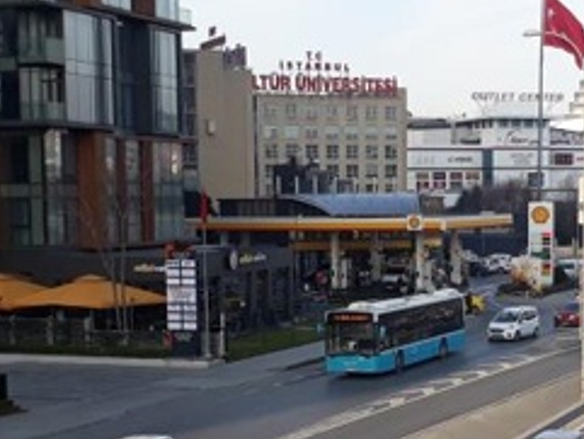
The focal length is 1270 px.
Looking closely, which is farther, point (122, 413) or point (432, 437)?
point (122, 413)

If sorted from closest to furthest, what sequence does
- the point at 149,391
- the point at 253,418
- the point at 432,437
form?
the point at 432,437
the point at 253,418
the point at 149,391

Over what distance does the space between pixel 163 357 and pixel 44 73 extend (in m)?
17.8

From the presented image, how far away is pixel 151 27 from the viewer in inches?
2839

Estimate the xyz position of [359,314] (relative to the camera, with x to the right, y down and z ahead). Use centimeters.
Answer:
(268, 372, 4991)

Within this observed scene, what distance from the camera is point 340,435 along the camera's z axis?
3611 cm

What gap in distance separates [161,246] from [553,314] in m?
23.8

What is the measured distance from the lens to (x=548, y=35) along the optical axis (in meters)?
49.6

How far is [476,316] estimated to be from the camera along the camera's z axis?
7677 cm

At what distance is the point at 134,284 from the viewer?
6162 cm

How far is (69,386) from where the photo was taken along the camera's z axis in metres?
49.6

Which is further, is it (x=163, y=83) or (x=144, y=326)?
(x=163, y=83)

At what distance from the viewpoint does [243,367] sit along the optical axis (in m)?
54.0

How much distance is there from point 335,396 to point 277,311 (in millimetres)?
24344

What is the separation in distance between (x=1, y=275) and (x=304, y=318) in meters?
18.3

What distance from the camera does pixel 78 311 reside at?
60642mm

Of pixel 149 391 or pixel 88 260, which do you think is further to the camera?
pixel 88 260

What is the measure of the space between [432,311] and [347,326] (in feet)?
20.9

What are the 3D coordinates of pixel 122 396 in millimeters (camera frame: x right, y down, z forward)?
(-6090, 6413, 46804)

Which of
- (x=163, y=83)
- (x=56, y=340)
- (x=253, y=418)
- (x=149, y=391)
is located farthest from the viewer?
(x=163, y=83)

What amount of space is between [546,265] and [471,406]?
102ft

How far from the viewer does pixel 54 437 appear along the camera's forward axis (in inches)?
1529

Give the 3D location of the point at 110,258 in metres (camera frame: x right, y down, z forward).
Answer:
(-8.30, 1.79, 59.64)
